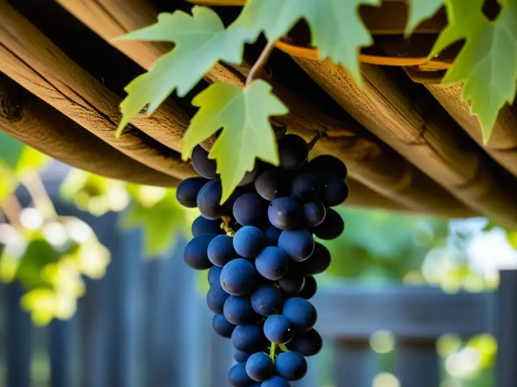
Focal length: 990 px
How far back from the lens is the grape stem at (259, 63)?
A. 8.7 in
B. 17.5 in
B
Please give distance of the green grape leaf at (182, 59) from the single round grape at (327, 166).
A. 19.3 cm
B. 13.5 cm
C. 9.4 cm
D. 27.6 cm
B
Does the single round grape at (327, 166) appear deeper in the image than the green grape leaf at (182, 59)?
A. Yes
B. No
A
